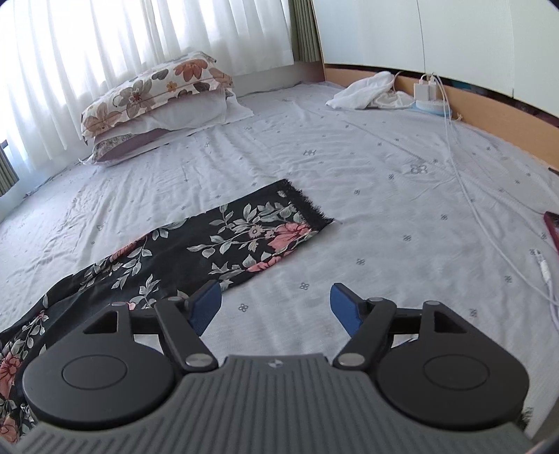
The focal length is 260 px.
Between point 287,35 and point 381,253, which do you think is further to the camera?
point 287,35

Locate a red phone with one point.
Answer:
(552, 227)

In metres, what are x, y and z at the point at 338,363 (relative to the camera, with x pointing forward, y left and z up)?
(0.055, -0.015, -0.034)

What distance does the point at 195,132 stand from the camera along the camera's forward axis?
1.023 metres

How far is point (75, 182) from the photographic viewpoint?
97.9 centimetres

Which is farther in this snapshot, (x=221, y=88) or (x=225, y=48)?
(x=225, y=48)

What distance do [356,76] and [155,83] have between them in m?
0.936

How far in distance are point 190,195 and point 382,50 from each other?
966mm

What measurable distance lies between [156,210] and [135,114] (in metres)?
0.632

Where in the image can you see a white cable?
(485, 231)

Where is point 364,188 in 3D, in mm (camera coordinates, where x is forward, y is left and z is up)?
(460, -159, 60)

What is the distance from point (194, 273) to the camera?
1.196ft

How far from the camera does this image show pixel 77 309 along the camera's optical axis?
32.0cm

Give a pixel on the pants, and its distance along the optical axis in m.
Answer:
[224, 241], 0.426 m

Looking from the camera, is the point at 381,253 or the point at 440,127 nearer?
the point at 381,253

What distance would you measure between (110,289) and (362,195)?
46.0 centimetres

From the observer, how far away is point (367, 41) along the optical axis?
91.6 centimetres

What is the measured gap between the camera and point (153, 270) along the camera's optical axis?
38.3 cm

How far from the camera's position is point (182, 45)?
1185 mm

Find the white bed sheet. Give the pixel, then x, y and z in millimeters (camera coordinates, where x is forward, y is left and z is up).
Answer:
[367,196], at (440, -158, 44)

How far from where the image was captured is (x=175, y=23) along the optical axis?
1.084 m
